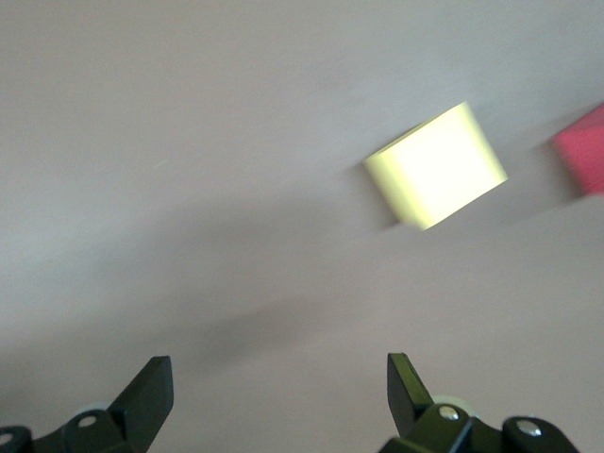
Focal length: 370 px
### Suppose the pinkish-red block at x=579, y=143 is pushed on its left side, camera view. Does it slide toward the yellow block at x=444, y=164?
no

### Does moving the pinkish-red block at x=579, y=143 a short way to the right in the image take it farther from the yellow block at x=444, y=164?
yes

